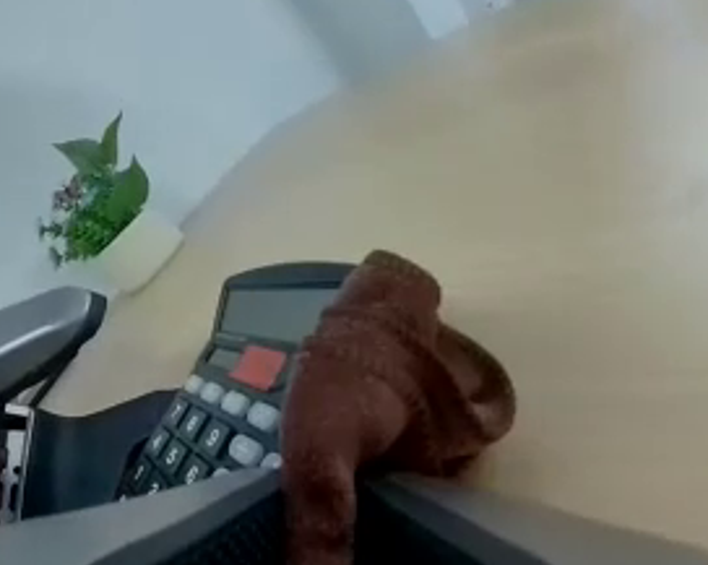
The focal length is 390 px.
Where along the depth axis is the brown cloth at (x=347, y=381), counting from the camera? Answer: It's about 3.9 in away.
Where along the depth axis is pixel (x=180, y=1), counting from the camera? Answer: I'd say 28.4 in.
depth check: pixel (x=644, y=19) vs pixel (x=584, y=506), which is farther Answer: Pixel (x=644, y=19) is the more distant one.
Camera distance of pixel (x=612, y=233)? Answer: It's roughly 5.7 in from the lens.
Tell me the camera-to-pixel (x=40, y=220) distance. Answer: Its depth is about 18.0 in.
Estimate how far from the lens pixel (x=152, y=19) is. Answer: 26.4 in, roughly.
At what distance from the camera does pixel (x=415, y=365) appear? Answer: About 4.2 in from the camera.
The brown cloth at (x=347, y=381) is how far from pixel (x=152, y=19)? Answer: I get 36.1 in.
